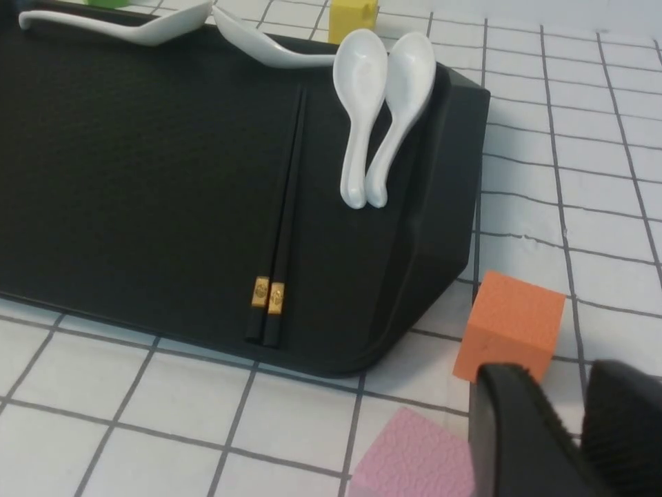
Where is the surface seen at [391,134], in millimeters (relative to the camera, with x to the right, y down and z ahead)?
(38, -71, 397)

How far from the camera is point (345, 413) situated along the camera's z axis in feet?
0.863

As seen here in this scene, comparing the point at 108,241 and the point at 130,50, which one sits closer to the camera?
the point at 108,241

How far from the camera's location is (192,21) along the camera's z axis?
46.8cm

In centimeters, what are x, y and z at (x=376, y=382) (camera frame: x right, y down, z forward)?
(2.0, 5.9, 27.5)

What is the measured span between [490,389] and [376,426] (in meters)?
0.166

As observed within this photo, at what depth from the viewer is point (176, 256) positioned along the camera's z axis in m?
0.321

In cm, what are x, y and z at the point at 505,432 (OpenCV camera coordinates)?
(2.4, 2.6, 8.8)

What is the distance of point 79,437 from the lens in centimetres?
25.0

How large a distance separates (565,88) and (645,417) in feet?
1.424

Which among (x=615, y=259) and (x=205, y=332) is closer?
(x=205, y=332)

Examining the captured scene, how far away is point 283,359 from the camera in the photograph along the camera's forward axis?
0.273m

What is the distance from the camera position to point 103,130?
397mm

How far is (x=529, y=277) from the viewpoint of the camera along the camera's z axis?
0.328 m

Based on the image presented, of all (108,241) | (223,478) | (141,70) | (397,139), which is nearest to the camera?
(223,478)

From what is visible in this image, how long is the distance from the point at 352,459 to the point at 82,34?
1.326 feet

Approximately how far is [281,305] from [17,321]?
12.7cm

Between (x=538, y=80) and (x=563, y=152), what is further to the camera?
(x=538, y=80)

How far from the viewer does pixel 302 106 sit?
1.420ft

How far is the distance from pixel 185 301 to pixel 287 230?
0.071 metres

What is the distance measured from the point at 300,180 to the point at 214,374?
142 millimetres

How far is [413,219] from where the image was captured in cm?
32.8

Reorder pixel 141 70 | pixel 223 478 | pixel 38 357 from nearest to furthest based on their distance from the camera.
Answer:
pixel 223 478 < pixel 38 357 < pixel 141 70
